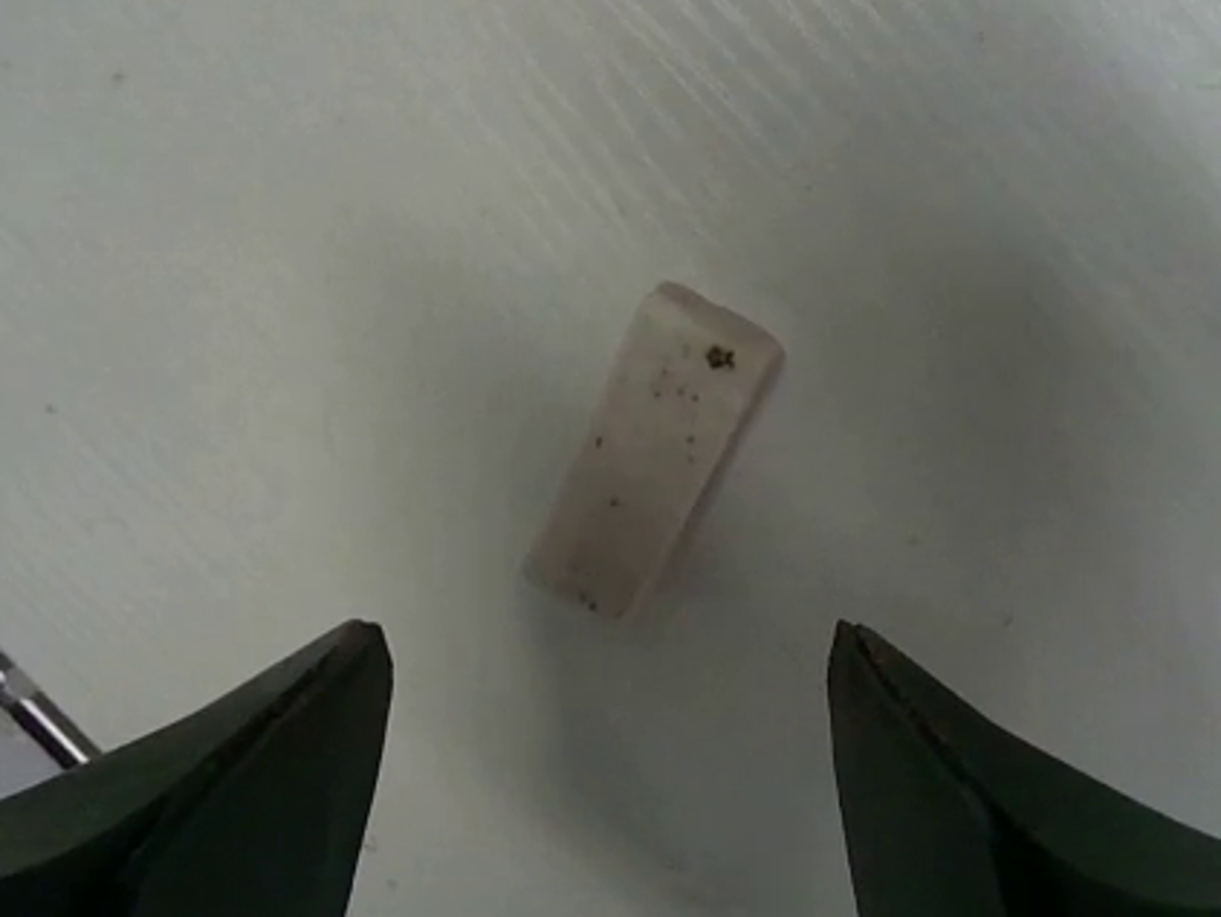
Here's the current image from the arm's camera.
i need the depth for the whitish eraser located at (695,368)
6.4 inches

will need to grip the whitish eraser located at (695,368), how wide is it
0.8 inches

